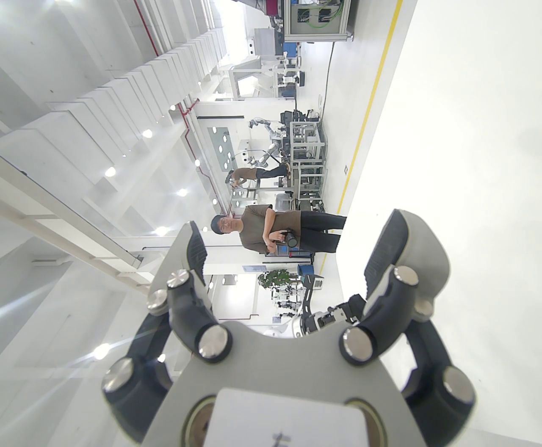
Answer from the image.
Input: Given the point at (x=247, y=136) and the point at (x=100, y=120), return the one farther from the camera. Use a full sentence.
Output: Out of the point at (x=247, y=136) and the point at (x=100, y=120), the one further from the camera is the point at (x=247, y=136).
Input: Given the point at (x=454, y=176) and the point at (x=488, y=189), return the one farther from the camera. Use a full sentence.
Output: Out of the point at (x=454, y=176) and the point at (x=488, y=189), the one further from the camera is the point at (x=454, y=176).
Input: Given the point at (x=134, y=313) and the point at (x=107, y=154), return the one farther from the camera. Use a full sentence.
Output: Out of the point at (x=134, y=313) and the point at (x=107, y=154), the one further from the camera is the point at (x=134, y=313).
